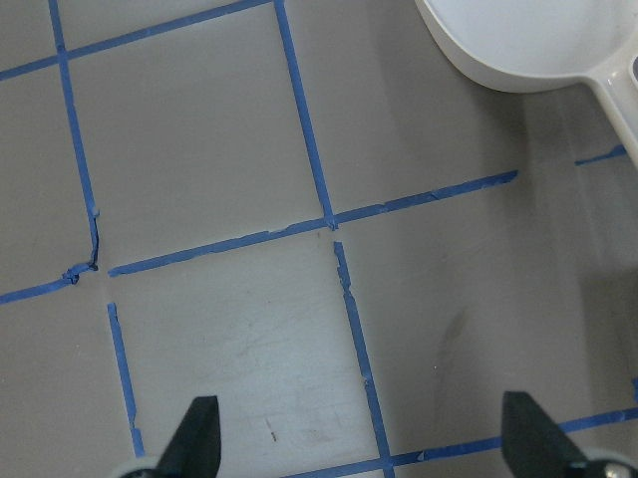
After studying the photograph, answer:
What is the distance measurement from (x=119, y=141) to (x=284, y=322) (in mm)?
253

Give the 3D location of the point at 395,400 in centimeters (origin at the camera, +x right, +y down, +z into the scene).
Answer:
(7.0, 15.2, 43.9)

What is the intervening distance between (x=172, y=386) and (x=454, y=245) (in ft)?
1.01

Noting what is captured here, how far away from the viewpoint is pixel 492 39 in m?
0.44

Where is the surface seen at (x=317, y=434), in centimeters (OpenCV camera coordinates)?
(-0.4, 18.7, 44.5)

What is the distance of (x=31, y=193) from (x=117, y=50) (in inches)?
6.93

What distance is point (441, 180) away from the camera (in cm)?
44.5

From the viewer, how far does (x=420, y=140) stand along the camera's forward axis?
0.45 m

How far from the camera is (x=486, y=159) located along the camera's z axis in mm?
442

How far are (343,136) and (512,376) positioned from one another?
279mm

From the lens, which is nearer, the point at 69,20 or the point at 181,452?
the point at 181,452

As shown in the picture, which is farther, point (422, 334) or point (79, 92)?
point (79, 92)

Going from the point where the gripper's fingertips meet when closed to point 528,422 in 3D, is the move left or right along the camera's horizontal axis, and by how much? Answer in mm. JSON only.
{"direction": "right", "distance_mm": 44}

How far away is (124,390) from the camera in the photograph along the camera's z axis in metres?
0.47

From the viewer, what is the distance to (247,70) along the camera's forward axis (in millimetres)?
470

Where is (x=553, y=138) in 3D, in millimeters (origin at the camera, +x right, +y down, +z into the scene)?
(219, -96, 436)

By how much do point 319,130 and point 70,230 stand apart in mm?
278

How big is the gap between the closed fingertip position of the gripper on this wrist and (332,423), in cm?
30.7

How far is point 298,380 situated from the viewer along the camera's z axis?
17.69 inches

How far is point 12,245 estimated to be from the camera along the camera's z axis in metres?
0.48

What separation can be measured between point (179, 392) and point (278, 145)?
265mm

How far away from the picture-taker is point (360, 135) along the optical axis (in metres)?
0.46

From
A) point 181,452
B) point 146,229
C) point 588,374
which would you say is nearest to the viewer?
point 181,452

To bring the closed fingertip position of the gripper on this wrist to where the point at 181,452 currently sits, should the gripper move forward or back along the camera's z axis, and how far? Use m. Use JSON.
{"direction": "back", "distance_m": 0.048}

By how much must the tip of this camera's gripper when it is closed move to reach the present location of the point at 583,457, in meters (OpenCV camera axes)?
(0.051, -0.005, -0.049)

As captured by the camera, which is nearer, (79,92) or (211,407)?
(211,407)

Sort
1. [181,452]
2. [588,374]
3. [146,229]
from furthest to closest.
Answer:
[146,229] > [588,374] > [181,452]
